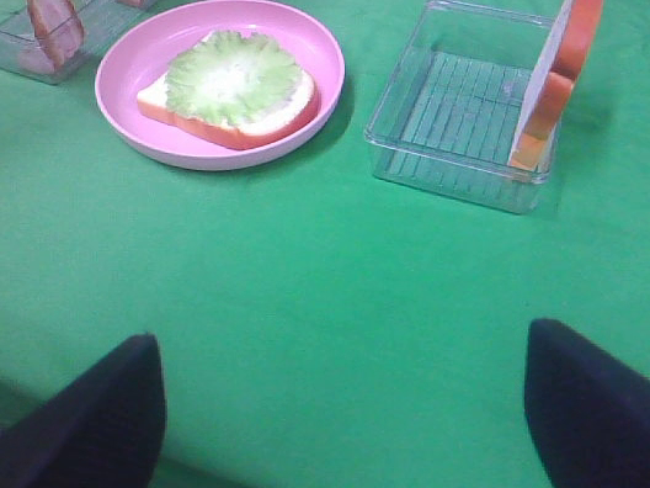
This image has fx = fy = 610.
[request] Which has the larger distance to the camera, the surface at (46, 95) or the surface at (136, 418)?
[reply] The surface at (46, 95)
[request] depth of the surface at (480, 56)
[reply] 56.2 centimeters
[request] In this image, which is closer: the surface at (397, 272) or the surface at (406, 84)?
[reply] The surface at (397, 272)
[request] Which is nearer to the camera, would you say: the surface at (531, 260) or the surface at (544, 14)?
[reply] The surface at (531, 260)
